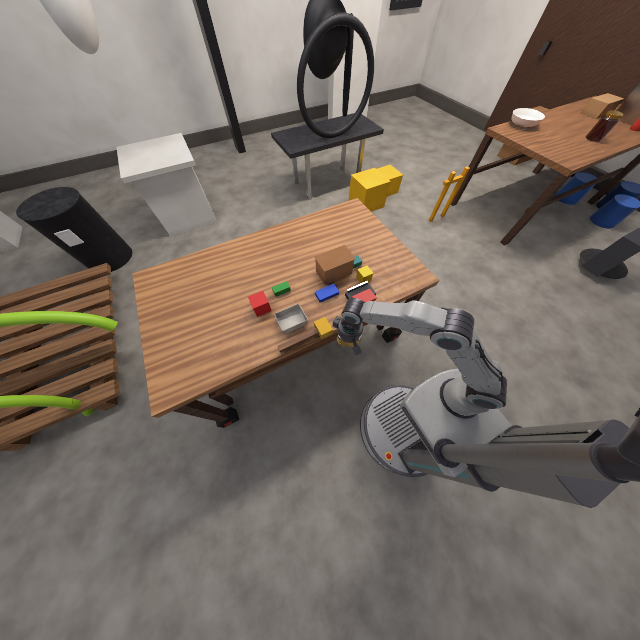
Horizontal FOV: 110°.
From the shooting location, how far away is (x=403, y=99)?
4948 mm

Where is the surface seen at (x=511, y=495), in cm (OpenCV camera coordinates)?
(131.7, 120.7, 154.2)

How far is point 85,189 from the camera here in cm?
337.7

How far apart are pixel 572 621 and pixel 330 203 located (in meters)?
4.044

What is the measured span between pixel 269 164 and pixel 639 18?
14.968 feet

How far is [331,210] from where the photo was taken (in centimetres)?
173.4

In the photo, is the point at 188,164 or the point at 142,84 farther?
the point at 142,84

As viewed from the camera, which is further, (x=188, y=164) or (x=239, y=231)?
(x=239, y=231)

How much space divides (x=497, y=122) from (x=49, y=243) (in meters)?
7.025

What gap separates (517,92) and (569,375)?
14.664 feet

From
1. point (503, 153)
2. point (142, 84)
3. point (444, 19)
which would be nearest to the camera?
point (142, 84)

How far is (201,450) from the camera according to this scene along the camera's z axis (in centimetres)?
169.1

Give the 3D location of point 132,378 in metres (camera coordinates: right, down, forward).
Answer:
(-1.644, 0.513, 1.964)

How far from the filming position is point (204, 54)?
10.700 feet

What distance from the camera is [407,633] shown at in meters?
1.248

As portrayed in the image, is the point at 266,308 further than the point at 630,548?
No

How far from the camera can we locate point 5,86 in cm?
274.9

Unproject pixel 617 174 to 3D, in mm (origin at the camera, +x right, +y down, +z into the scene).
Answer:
(3665, -1793, 2761)

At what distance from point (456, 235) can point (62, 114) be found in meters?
5.574

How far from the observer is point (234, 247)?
1547 millimetres

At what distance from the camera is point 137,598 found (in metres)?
1.323

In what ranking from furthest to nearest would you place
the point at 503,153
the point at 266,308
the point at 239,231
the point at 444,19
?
the point at 444,19
the point at 503,153
the point at 239,231
the point at 266,308

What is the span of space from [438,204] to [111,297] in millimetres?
3730
